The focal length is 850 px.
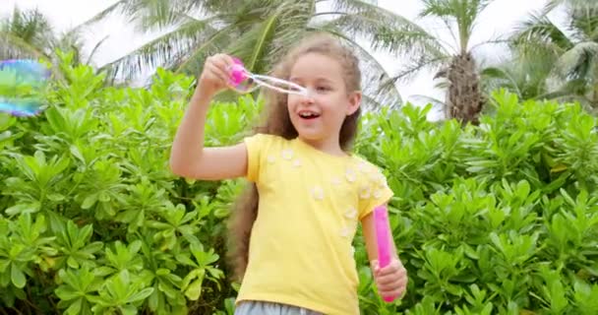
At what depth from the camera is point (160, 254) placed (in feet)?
8.90

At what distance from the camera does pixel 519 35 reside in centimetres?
2205

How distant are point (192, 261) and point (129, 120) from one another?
2.14 feet

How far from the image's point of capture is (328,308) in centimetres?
206

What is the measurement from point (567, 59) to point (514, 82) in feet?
9.27

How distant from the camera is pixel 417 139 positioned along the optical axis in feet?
10.9

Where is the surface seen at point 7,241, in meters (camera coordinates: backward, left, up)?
(-2.53, 0.87, -0.25)

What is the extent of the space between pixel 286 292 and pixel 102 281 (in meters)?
0.82

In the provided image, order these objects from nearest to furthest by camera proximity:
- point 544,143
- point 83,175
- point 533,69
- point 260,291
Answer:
1. point 260,291
2. point 83,175
3. point 544,143
4. point 533,69

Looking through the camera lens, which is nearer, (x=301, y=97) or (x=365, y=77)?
(x=301, y=97)

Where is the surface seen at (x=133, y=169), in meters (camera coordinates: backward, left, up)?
(-2.84, 0.56, -0.04)

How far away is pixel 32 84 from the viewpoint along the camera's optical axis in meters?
3.10

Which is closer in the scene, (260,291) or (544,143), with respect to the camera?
(260,291)

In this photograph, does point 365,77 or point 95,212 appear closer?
point 95,212

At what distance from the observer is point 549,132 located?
328 cm

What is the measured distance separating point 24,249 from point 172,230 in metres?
0.45

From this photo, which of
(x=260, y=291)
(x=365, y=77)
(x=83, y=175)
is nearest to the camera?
(x=260, y=291)

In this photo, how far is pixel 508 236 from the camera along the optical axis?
275cm

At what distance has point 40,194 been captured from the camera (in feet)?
8.75

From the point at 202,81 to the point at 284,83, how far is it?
0.82ft

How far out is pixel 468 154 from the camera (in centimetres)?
327

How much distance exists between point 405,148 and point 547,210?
54cm

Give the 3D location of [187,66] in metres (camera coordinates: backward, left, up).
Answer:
(-16.89, 2.23, 1.81)
